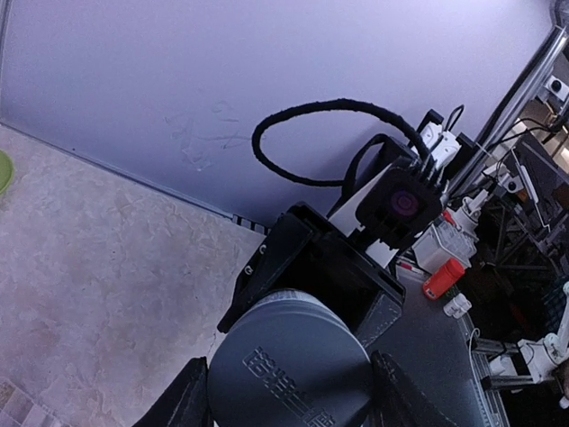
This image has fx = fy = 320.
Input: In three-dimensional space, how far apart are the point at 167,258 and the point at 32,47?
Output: 20.2 inches
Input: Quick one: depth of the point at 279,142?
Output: 23.2 inches
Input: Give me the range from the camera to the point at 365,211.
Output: 6.8 inches
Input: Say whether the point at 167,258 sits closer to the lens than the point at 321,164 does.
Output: yes
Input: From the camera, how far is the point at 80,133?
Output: 21.8 inches
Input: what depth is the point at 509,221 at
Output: 131.8 inches
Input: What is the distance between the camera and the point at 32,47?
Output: 16.9 inches
